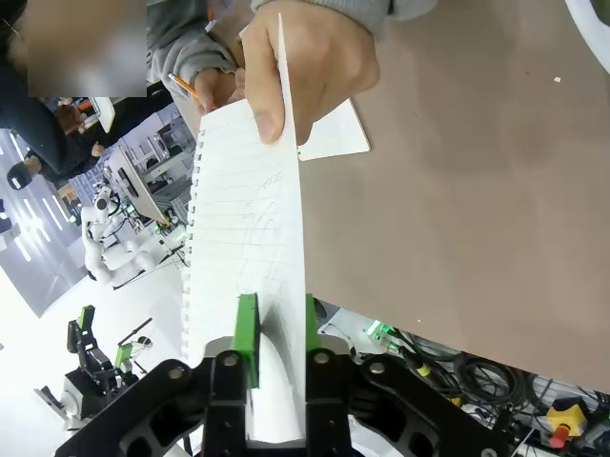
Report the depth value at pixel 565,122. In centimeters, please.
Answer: 20.3 centimeters
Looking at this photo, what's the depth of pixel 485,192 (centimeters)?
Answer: 30.6 centimeters
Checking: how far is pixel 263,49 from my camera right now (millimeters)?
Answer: 173 millimeters
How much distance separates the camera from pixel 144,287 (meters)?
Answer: 2.721 meters
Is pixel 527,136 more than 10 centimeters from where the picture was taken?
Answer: Yes
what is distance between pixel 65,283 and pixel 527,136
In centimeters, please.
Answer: 385.0 centimeters
